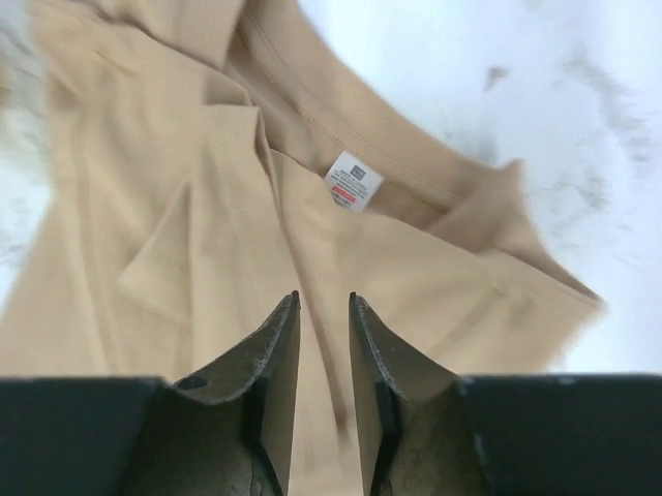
**From where this photo was taken, how far away is the small white neck label? [mm]**
Estimated at 207 millimetres.

**How far apart sideways are the gripper tips and the small white neck label, and in what direction? [mm]**
Probably 14 millimetres to the right.

